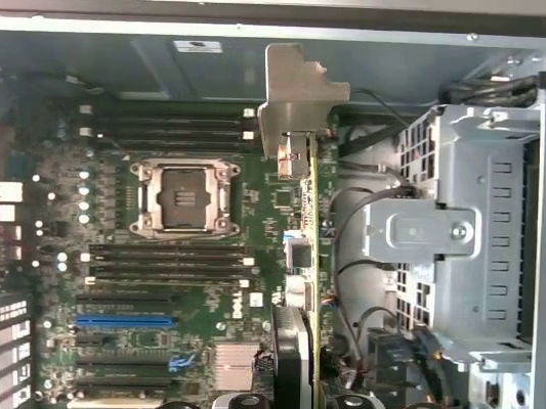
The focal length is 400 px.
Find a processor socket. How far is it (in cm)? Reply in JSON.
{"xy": [182, 191], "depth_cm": 37.7}
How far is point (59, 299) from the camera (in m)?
0.380
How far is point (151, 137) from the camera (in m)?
0.375
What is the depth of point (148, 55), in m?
0.285
